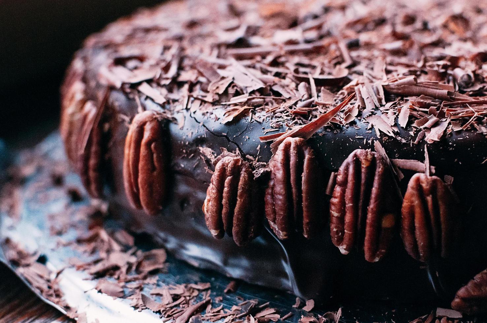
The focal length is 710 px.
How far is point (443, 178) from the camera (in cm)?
19.9
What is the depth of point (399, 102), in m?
0.213
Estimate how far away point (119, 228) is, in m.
0.272
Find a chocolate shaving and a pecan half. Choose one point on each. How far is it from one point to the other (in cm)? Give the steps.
Chocolate shaving: pixel (311, 125), depth ≈ 20.6 cm
Pecan half: pixel (364, 206), depth ≈ 20.0 cm
Difference in the image plane ≈ 2.7 cm
Depth difference = 20.6 − 20.0 = 0.6 cm
Total distance = √(difference in the image plane² + depth difference²) = √(2.7² + 0.6²) = 2.8 cm
